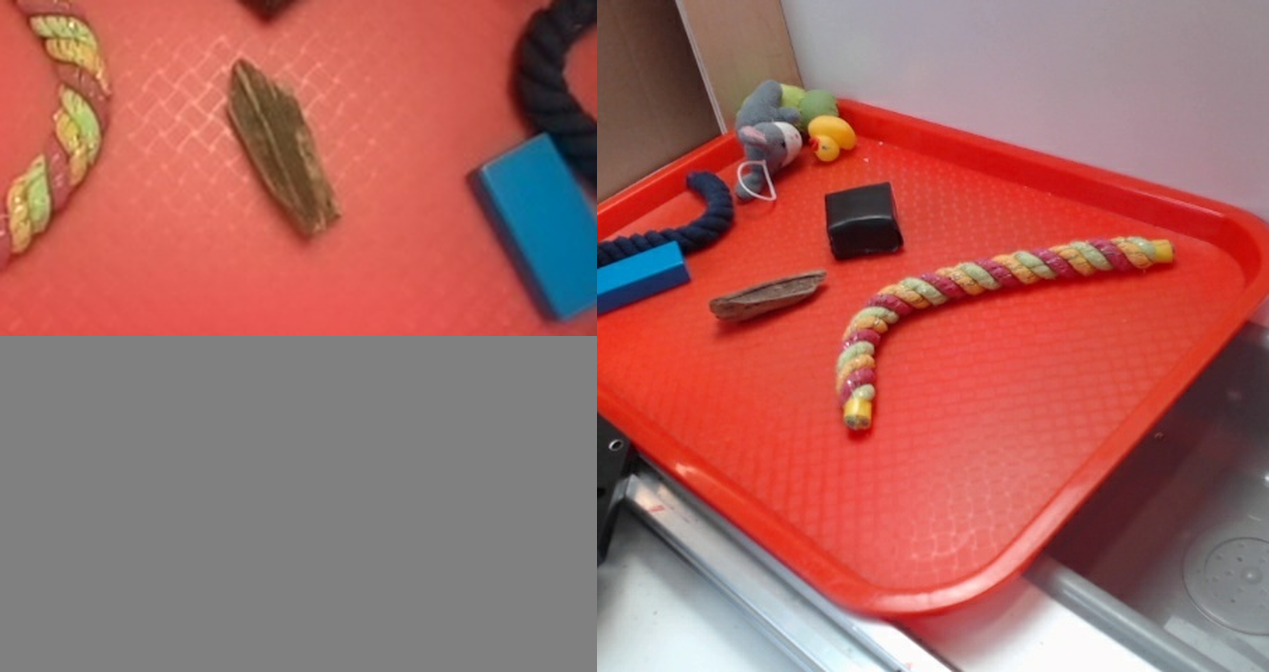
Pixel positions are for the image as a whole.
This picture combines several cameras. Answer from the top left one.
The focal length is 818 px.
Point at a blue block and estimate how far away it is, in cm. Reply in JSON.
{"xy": [551, 223], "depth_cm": 28.5}
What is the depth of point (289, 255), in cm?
29.1
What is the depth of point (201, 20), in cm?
29.8
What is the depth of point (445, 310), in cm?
29.1
